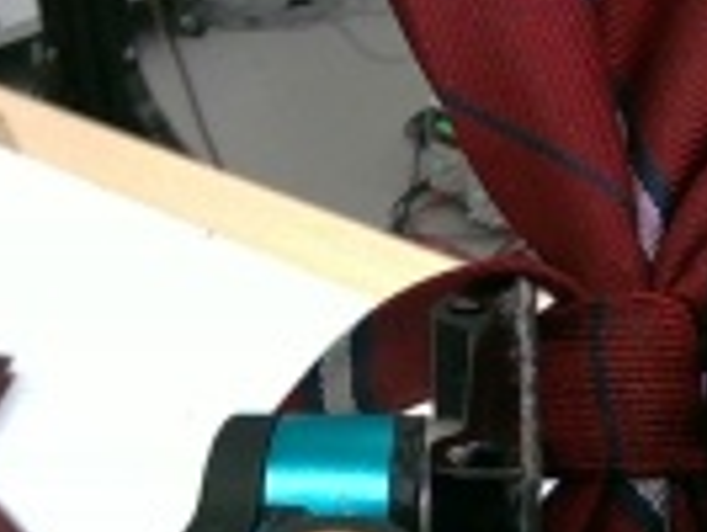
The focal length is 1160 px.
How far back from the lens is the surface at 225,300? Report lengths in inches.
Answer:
18.7 in
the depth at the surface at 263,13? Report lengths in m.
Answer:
2.557 m
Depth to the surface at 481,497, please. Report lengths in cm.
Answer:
7.5 cm
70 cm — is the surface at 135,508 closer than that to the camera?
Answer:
Yes
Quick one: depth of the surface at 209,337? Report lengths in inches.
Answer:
17.9 in
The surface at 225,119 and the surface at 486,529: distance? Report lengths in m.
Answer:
2.088 m
